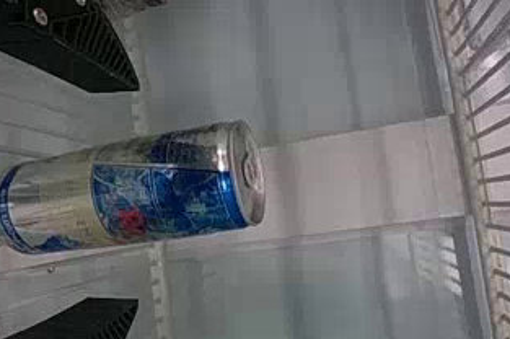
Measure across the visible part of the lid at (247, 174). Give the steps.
True span ≈ 5.0 cm
Opposite edges: (237, 121), (257, 222)
Span in the image = √((257 − 237)² + (222 − 121)²) = 103 px
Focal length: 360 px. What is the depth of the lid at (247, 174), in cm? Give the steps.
Depth = focal length × true span / span in the image = 360 × 5.0 / 103 = 17.5 cm
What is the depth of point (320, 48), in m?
0.327
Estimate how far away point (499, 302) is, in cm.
26.0
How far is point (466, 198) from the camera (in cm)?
27.8
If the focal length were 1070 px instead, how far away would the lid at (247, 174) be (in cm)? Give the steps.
Depth = focal length × true span / span in the image = 1070 × 5.0 / 103 = 51.9 cm
